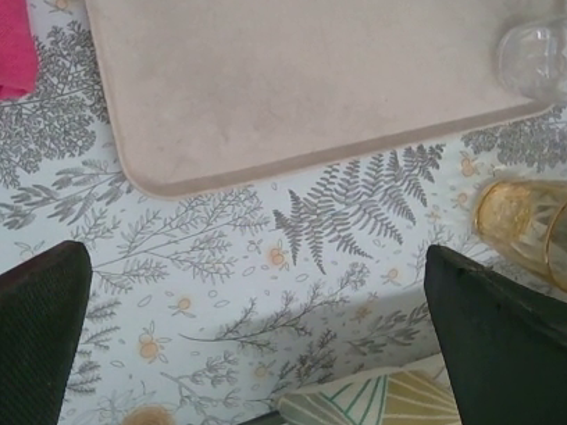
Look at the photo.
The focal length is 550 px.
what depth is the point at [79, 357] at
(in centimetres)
Roughly 38.6 cm
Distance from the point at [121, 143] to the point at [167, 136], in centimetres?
Roughly 3.2 cm
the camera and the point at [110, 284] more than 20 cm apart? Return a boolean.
True
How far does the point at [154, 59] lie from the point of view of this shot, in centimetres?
Roughly 35.3 cm
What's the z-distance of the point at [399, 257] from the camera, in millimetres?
Roughly 467 mm
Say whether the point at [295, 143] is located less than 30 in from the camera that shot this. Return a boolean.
True
